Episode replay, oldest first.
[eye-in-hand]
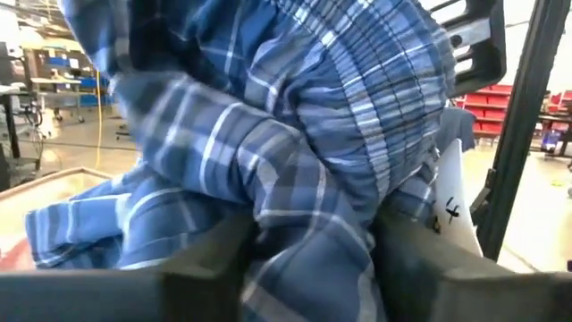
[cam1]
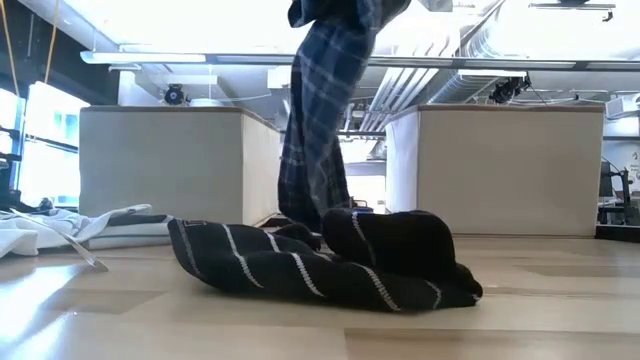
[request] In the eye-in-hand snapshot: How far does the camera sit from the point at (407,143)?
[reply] From where the picture was taken, the point at (407,143) is about 0.085 m away.
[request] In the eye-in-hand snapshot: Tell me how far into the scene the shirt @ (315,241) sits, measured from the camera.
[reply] The shirt @ (315,241) is at a depth of 0.077 m.
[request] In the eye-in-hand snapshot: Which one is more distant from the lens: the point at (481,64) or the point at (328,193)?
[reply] Of the point at (481,64) and the point at (328,193), the one farther from the camera is the point at (481,64).
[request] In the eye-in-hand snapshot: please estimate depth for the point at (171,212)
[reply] The estimated depth of the point at (171,212) from the camera is 0.095 m.
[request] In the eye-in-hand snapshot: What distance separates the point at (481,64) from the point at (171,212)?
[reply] Going straight from the point at (481,64) to the point at (171,212) covers 0.168 m.
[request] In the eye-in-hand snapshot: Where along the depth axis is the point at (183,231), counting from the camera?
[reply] The point at (183,231) is at a depth of 0.097 m.
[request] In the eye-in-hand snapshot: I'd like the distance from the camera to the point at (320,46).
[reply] The estimated depth of the point at (320,46) from the camera is 0.081 m.
